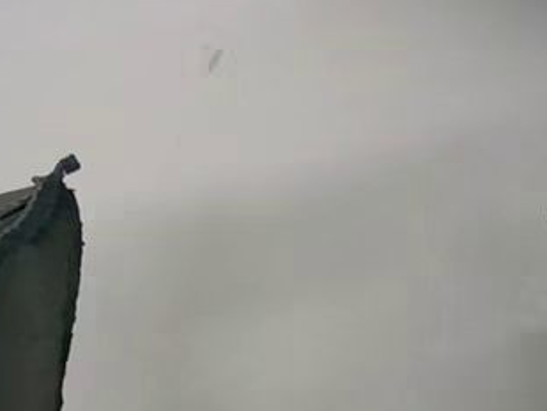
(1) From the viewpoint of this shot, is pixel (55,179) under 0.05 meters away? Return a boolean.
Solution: false
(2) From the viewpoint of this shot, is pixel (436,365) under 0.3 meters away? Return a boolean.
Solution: true
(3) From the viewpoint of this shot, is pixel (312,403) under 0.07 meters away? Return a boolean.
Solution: false
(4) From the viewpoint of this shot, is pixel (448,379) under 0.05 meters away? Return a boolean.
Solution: false
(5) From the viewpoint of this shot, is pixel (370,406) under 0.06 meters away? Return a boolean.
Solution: false
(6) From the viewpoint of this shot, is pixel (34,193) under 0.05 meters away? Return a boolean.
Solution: false
